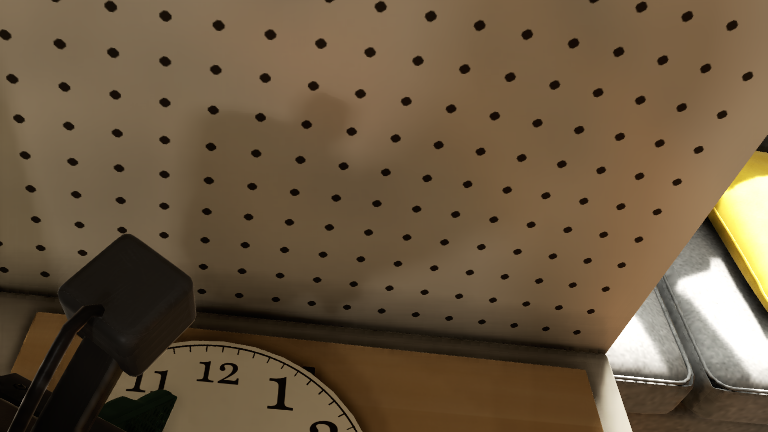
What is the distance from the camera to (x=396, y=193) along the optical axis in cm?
41.1

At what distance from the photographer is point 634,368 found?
1.066 meters

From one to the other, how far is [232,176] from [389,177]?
0.091m

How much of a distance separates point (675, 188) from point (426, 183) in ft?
0.502

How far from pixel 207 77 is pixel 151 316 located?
0.702 feet

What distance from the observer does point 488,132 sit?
1.256 ft

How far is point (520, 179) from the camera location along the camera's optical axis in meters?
0.407

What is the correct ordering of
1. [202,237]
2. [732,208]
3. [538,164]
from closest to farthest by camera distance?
[538,164]
[202,237]
[732,208]

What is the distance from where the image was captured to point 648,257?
18.09 inches

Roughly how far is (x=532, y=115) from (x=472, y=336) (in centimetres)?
19.9

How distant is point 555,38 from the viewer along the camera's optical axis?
0.344 metres

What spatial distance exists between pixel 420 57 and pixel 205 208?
0.161m

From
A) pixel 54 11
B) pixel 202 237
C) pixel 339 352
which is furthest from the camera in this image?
pixel 339 352

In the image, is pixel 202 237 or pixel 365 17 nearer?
pixel 365 17

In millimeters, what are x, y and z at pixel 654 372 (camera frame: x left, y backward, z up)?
(-423, -1072, -245)

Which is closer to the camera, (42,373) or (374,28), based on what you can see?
(42,373)

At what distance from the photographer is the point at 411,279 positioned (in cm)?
46.5

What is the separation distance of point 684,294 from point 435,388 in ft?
2.965

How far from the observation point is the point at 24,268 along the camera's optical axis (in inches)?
17.41

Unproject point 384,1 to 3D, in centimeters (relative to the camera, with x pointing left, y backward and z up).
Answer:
(0.0, -32.7, 10.2)

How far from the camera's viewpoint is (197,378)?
41.0 centimetres

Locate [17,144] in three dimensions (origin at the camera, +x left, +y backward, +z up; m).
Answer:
(0.201, -0.375, 0.039)

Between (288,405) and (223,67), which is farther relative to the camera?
(288,405)
